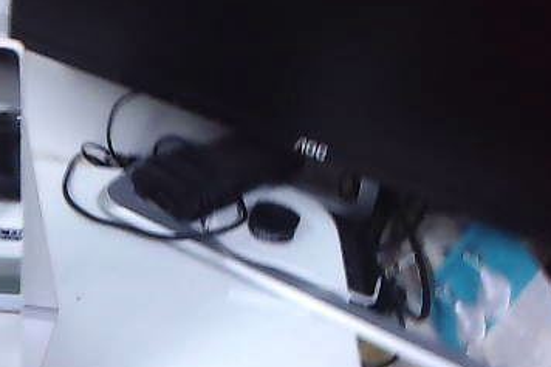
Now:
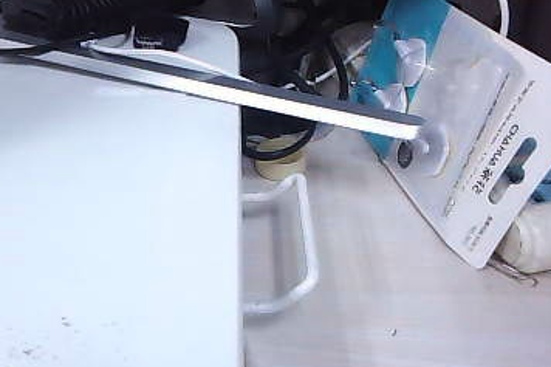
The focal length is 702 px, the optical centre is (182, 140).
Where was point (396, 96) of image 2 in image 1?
[476, 320]
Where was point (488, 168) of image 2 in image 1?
out of view
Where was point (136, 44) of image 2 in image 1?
[253, 232]
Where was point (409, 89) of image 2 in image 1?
[489, 318]
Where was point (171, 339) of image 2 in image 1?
out of view
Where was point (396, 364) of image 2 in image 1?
out of view
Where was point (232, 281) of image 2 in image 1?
out of view
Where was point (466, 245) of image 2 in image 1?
out of view
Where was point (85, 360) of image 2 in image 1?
out of view
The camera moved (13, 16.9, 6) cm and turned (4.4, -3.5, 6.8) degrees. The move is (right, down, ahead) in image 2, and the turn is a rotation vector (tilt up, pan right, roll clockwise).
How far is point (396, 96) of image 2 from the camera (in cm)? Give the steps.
In image 1: (476, 320)
Lens distortion: small
Without the rotation = (476, 320) rotated by (-4.4, 3.5, -6.8) degrees = (559, 344)
Parallax in y = 344 - 96 = 248 px
Pixels from centre = 344 - 140 = 204 px
Depth = (focal length * move down - pixels from centre * move ahead) / parallax = (702 * 16.9 - 204 * 6) / 248 = (11863.8 - 1224) / 248 = 10639.8 / 248 = 42.9 cm
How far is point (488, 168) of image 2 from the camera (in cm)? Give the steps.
In image 1: out of view, so can't triangulate
Depth: about 34.9 cm
